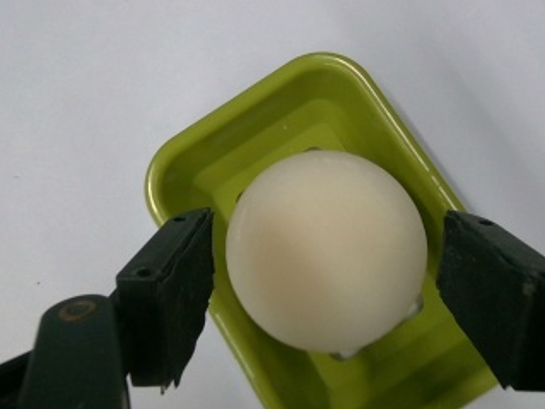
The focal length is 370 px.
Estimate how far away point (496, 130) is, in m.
0.16
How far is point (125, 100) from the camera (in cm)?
17.7
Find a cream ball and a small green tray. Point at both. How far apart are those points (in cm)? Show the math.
Cream ball: pixel (327, 243), depth ≈ 11.7 cm
Small green tray: pixel (316, 106), depth ≈ 15.4 cm
Offset across the image ≈ 5.3 cm
Depth offset = 15.4 − 11.7 = 3.7 cm
Total distance = √(offset across the image² + depth offset²) = √(5.3² + 3.7²) = 6.5 cm
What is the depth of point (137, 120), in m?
0.17
